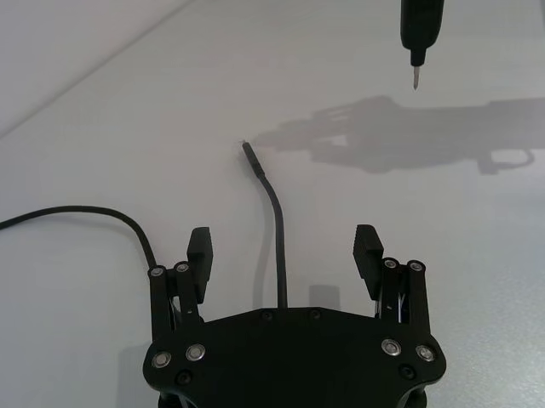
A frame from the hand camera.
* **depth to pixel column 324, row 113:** 34.7 cm
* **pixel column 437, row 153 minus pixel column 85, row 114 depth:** -15.4 cm
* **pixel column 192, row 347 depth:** 11.2 cm
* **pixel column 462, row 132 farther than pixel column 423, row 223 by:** 5.8 cm
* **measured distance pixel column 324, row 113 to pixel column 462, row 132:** 12.9 cm
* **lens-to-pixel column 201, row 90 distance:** 43.2 cm
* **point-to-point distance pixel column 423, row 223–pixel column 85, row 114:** 42.1 cm
